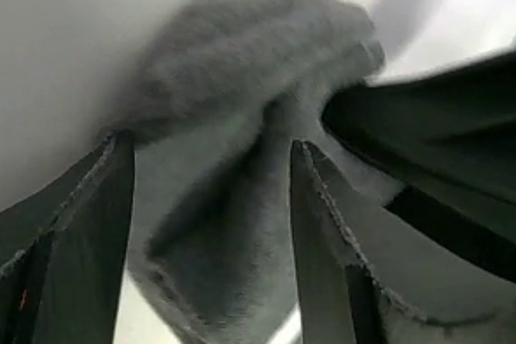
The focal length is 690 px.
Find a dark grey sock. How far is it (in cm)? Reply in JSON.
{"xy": [233, 84], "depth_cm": 16.2}
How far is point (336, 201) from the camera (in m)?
0.104
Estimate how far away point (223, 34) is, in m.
0.166
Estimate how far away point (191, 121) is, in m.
0.160
